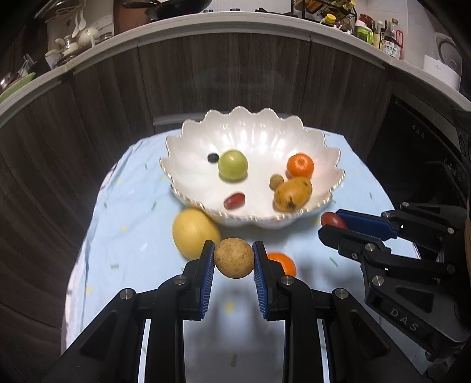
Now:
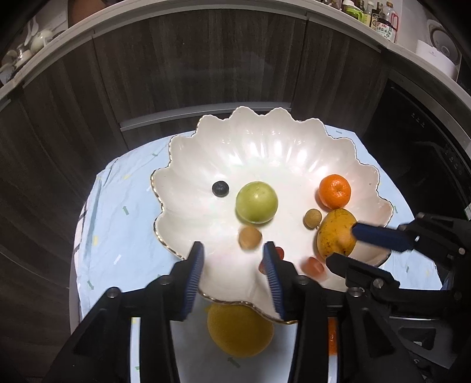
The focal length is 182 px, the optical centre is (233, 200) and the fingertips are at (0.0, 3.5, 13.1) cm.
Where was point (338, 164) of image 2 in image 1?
[309, 148]
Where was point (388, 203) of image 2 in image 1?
[341, 171]
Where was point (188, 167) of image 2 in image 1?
[193, 142]
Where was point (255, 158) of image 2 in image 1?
[245, 142]
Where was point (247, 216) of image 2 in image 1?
[224, 173]
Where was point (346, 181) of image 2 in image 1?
[310, 158]
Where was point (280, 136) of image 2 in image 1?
[266, 128]
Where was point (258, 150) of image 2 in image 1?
[248, 137]
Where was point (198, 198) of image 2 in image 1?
[197, 162]
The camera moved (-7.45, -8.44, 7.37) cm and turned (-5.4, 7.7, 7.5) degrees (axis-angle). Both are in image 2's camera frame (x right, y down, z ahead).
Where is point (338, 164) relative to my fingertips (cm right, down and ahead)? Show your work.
In image 1: (309, 148)
Lens distortion: too large to triangulate
Depth ≈ 24.2 cm
Right of the camera ≈ 16.0 cm
Down from the camera ≈ -5.5 cm
Offset = (right, down, depth) - fingertips = (16.0, -5.5, 24.2) - (0.0, 3.5, 13.1) = (16.0, -9.0, 11.1) cm
Between the fingers? no
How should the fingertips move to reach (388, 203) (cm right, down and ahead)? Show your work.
In image 1: (341, 171)
Lens distortion: too large to triangulate
Depth ≈ 16.2 cm
Right of the camera ≈ 19.0 cm
Down from the camera ≈ 0.3 cm
Offset = (right, down, depth) - fingertips = (19.0, 0.3, 16.2) - (0.0, 3.5, 13.1) = (19.0, -3.2, 3.1) cm
Between the fingers? no
